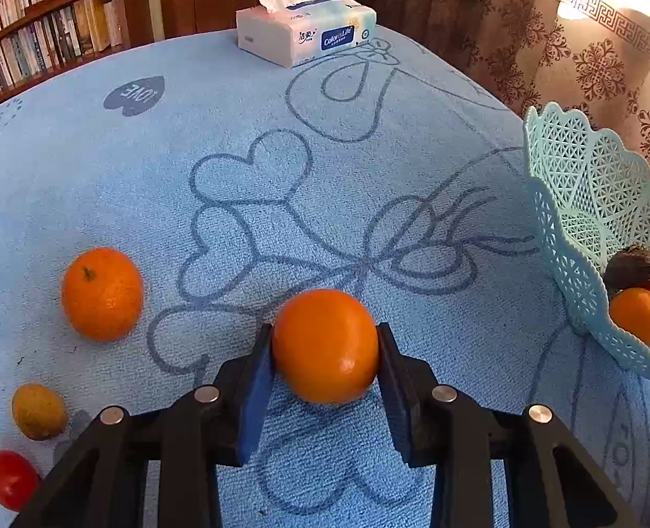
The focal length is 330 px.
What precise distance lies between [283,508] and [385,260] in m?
0.120

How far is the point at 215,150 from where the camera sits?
0.188m

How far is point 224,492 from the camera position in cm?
9.6

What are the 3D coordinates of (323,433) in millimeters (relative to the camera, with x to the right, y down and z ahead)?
(0, 64, 112)

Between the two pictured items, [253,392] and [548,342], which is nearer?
[253,392]

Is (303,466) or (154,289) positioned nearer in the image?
(303,466)

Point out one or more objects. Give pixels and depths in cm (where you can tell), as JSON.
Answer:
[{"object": "red tomato", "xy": [11, 480]}, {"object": "bookshelf", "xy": [43, 11]}, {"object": "orange", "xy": [325, 347], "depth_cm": 9.9}, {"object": "pale-blue lattice basket", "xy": [588, 196], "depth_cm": 19.8}, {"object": "tissue box", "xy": [306, 35], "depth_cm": 24.5}, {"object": "small yellow-brown fruit", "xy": [38, 412]}]

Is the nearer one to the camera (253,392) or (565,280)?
(253,392)

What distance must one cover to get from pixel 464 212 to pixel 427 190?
2.6cm

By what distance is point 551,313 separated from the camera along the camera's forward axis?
0.485 ft

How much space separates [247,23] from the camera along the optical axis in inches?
10.12

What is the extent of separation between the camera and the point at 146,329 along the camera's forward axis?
0.417ft

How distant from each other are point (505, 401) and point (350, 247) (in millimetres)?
105

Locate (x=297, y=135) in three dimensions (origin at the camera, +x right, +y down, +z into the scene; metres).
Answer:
(-0.018, -0.084, 0.201)

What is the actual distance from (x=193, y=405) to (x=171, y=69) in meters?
0.318

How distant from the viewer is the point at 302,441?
110 mm

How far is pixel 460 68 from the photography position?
75.9cm

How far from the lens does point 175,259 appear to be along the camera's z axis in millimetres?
147
